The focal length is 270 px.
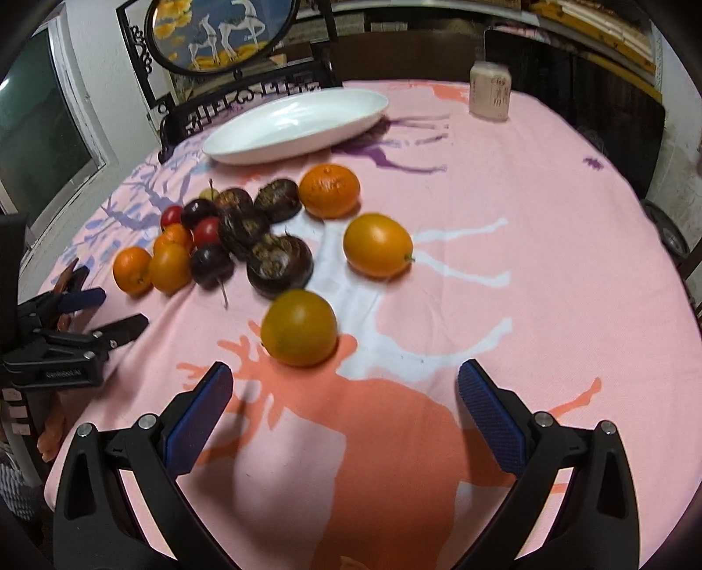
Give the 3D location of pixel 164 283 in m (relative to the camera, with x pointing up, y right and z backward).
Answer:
(0.002, -0.131, -0.161)

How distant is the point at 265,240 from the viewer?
0.154 meters

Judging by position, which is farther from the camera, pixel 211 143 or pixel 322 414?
pixel 211 143

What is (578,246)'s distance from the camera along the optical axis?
0.482 feet

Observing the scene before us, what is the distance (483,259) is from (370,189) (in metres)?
0.111

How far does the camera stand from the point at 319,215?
19.1cm

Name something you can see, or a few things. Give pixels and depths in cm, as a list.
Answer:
- yellow-orange fruit [299, 328]: 11.4 cm
- pale drink can [490, 90]: 26.6 cm

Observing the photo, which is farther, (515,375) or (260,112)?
(260,112)

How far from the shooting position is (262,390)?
0.126 m

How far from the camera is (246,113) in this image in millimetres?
360

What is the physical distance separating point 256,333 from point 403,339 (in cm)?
8.2

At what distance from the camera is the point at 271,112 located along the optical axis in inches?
14.69

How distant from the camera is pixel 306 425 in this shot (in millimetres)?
111

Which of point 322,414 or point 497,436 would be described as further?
point 322,414

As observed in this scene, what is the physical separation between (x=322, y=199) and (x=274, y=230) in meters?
0.048

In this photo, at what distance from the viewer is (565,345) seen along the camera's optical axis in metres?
0.110

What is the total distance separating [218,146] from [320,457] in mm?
382

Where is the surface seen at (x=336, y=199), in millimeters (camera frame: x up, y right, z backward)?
(60, -8, -180)
